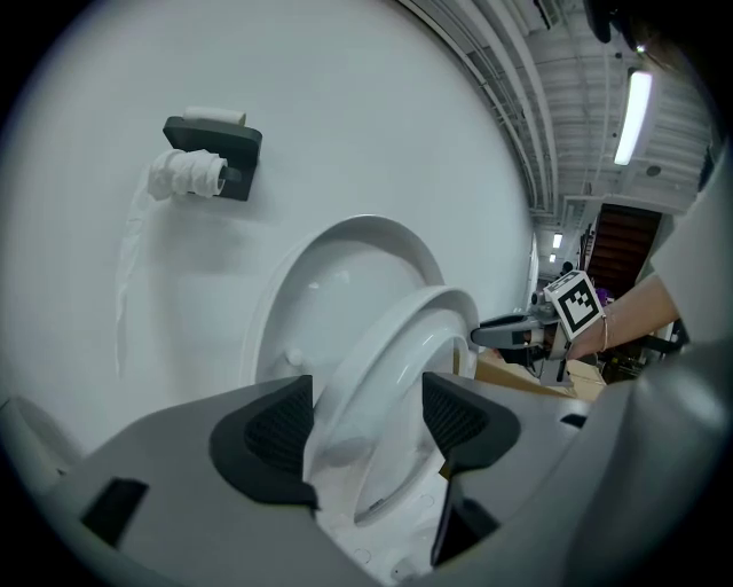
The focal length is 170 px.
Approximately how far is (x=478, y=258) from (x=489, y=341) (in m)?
0.829

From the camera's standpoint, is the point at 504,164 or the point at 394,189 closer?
the point at 394,189

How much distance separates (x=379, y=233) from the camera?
0.223 meters

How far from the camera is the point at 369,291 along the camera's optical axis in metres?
0.228

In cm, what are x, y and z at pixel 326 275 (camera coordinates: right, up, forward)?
(-4.3, 2.0, 18.5)

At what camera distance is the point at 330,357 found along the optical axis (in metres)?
0.190

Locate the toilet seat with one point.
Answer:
(384, 362)

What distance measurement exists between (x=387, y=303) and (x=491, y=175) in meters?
1.325

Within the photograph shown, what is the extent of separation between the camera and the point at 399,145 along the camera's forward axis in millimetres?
442

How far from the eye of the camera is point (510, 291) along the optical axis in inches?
53.11

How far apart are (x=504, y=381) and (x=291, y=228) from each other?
31.30 inches

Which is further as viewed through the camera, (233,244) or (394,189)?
(394,189)

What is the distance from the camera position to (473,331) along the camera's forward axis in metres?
0.233

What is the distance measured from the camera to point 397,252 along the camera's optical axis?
0.857 feet

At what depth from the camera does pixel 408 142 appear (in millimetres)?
461

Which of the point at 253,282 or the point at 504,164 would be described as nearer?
the point at 253,282

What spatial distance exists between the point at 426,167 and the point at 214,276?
2.319ft

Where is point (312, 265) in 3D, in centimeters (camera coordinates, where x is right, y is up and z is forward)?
(-5.4, 2.8, 16.5)
